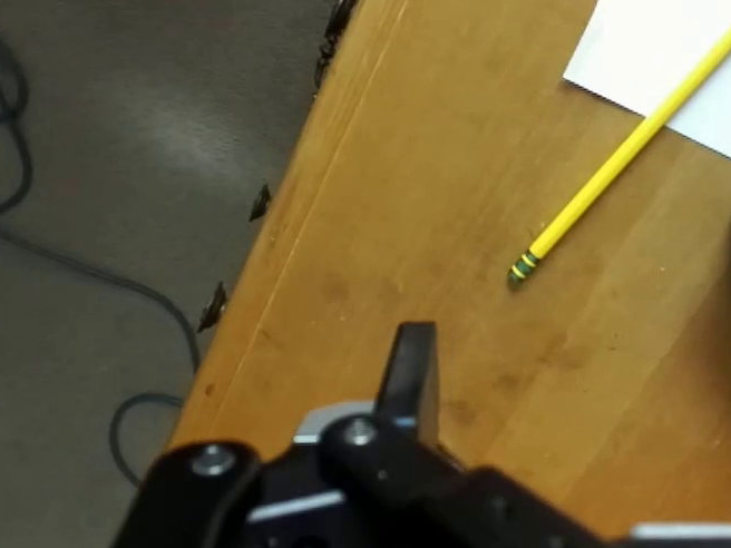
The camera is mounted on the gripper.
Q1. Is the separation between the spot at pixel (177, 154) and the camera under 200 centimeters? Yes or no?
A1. Yes.

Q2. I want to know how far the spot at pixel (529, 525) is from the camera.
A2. 8.7 centimeters.

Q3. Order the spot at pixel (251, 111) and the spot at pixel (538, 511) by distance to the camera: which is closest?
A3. The spot at pixel (538, 511).

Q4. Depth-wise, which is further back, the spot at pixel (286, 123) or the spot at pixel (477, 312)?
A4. The spot at pixel (286, 123).

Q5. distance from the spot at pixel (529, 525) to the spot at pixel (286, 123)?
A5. 107.9 centimeters.

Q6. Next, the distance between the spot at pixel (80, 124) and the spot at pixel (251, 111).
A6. 22.5 centimeters.

